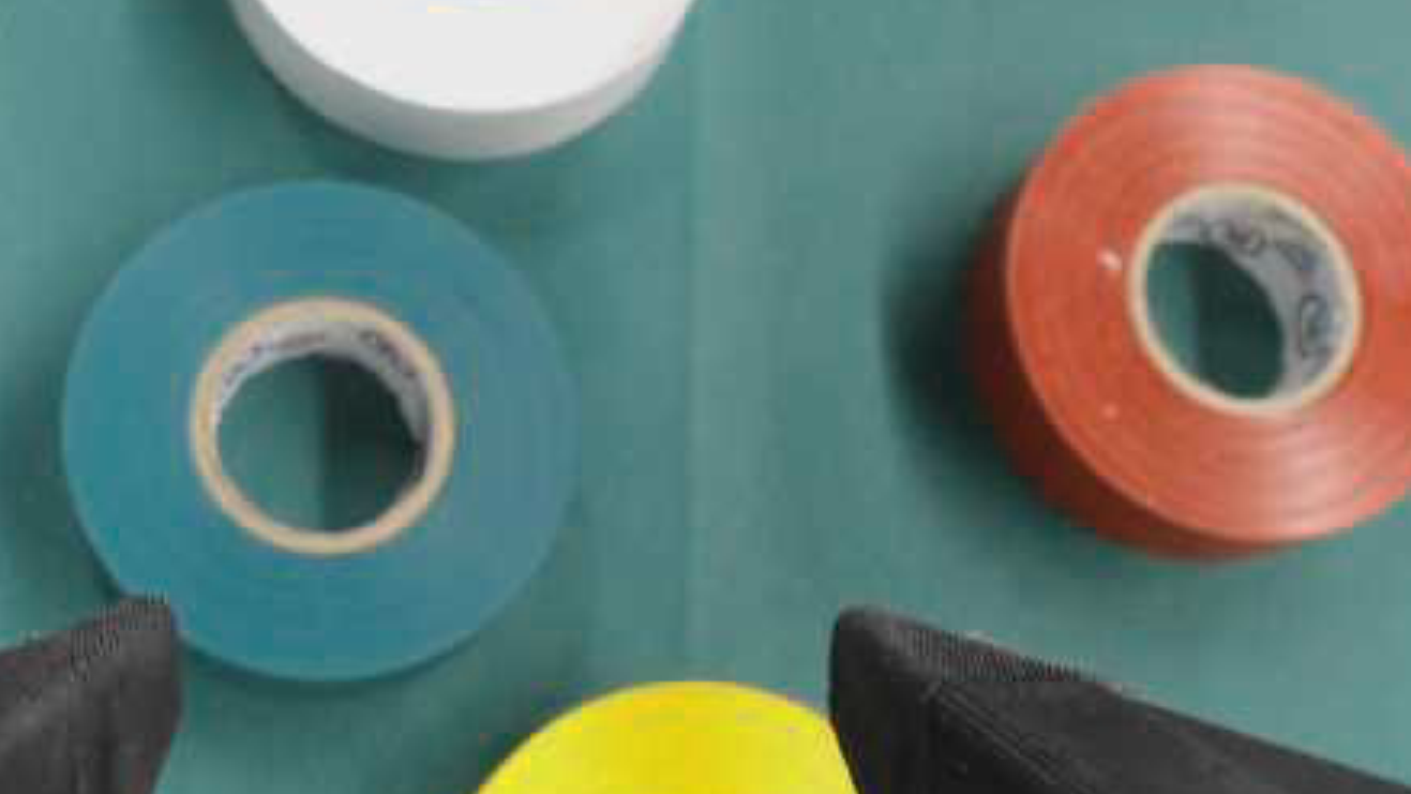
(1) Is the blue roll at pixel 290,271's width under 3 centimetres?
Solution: No.
